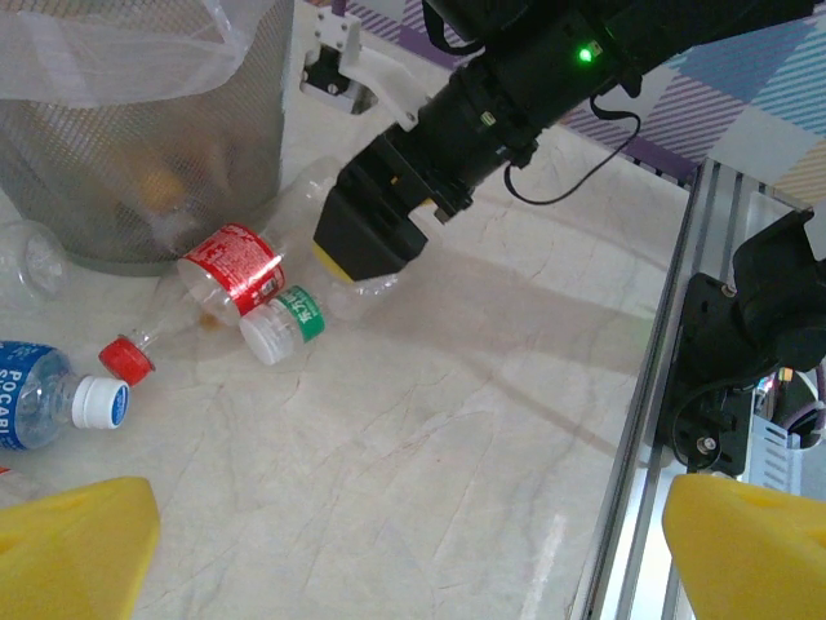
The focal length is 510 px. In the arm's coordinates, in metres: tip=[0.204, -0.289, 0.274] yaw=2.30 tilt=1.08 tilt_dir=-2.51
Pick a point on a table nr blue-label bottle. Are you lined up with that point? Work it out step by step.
Table nr blue-label bottle: at (39, 389)
Where the gripper would land if lowered straight down: (329, 615)
Gap right in the image ≈ -0.177 m
Gap up in the image ≈ 0.105 m
Image right, in the arm's axes = (cos(yaw), sin(yaw)) = (cos(2.30), sin(2.30)) = (-0.666, 0.746)
Image up, in the arm's axes = (-sin(yaw), cos(yaw)) = (-0.746, -0.666)
Move = gap right × image right + gap up × image up = -0.177 × (-0.666, 0.746) + 0.105 × (-0.746, -0.666) = (0.040, -0.202) m
New position = tip + move = (0.204, -0.289) + (0.040, -0.202) = (0.244, -0.491) m
Distance to move = √(0.040² + (-0.202)²) = 0.206 m
Lined up (within 0.02 m)? 0.206 ≥ 0.02, so no
